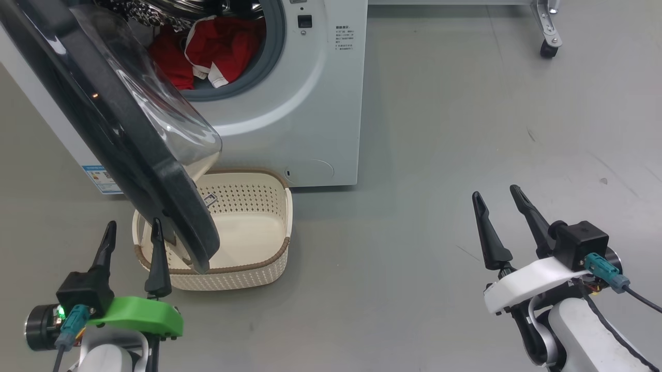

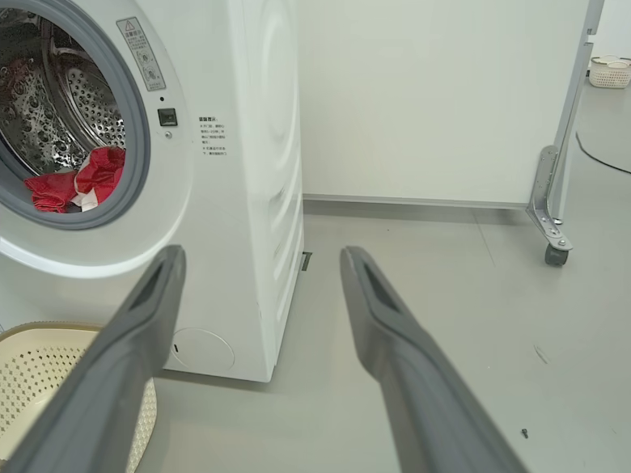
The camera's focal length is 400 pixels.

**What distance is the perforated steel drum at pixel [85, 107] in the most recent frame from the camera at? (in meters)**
0.733 meters

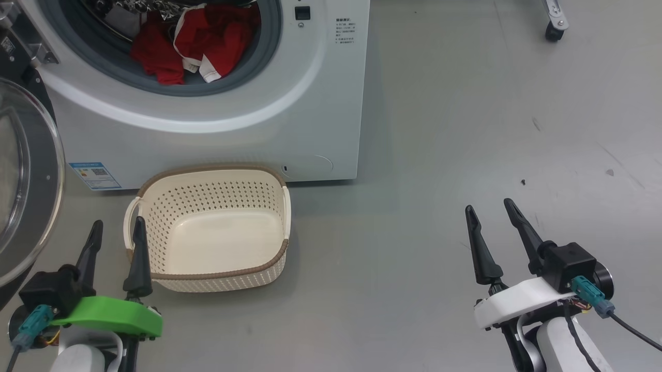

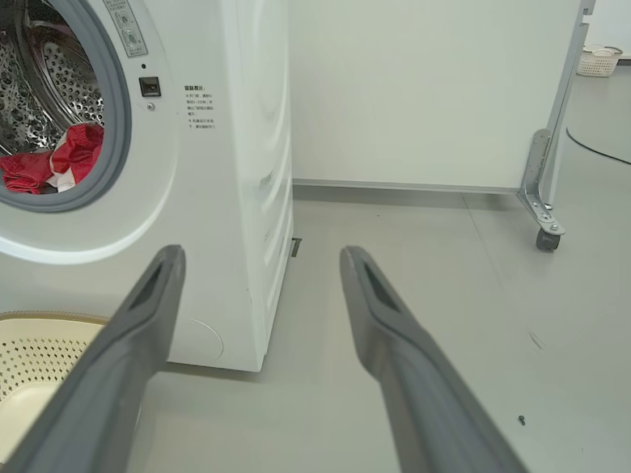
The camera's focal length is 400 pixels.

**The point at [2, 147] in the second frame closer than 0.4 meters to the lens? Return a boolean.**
false

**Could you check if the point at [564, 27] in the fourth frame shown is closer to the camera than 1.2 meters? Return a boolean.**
true

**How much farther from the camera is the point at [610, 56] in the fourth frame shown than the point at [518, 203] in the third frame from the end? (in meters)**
1.244 meters

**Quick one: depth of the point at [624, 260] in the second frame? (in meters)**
1.000 meters

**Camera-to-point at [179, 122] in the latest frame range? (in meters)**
0.403 meters

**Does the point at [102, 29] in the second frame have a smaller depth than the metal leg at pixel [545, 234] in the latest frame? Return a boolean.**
true

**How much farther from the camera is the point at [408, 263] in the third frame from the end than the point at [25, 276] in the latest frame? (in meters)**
0.444 meters

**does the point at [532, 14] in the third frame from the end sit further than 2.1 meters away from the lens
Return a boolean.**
false

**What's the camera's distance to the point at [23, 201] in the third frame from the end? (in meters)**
0.536 meters

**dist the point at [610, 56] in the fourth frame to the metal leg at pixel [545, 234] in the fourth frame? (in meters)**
2.003 meters

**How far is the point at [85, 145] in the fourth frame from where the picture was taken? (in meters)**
0.540 meters

